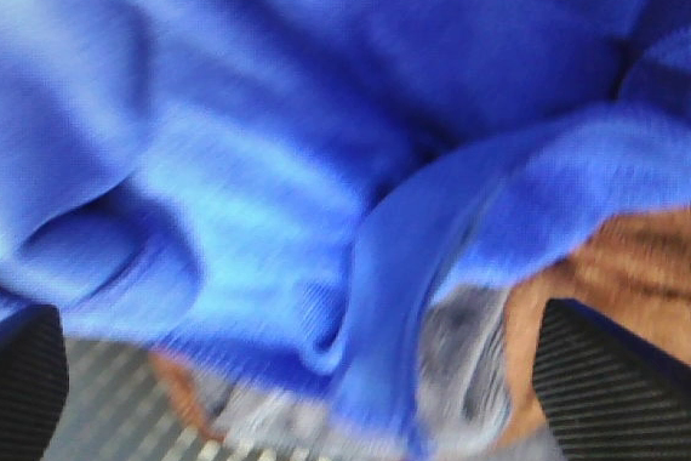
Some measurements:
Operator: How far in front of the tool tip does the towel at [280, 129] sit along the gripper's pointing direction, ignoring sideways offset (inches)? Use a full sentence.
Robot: Measured along the approach axis, the fingertips are short of the towel at [280, 129] by 1.8 inches.
